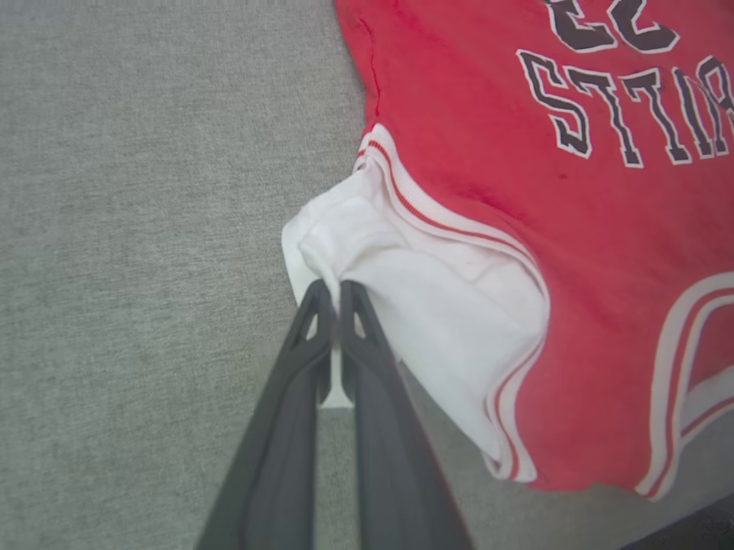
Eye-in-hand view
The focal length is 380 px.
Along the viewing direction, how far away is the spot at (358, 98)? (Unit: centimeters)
~17.8 centimeters
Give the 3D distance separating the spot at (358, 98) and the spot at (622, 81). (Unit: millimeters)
~158 millimeters
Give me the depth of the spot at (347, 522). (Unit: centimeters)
~13.8 centimeters
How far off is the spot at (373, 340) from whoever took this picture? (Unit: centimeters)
~8.2 centimeters
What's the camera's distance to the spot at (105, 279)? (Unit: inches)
~5.3 inches
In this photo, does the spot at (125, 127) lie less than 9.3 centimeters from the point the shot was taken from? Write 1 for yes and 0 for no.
0
